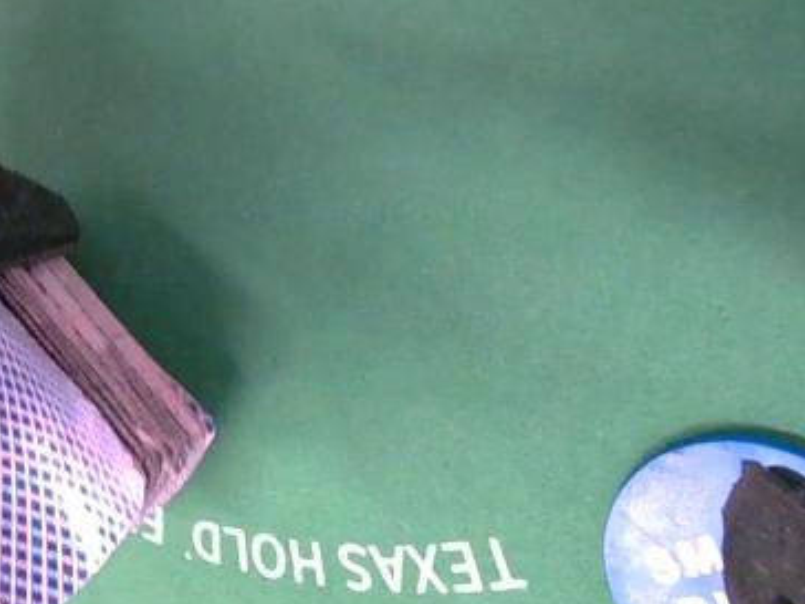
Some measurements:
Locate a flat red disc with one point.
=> I can't answer that: there isn't a flat red disc in the photo.
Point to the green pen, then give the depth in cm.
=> I can't answer that: there isn't a green pen in the photo.
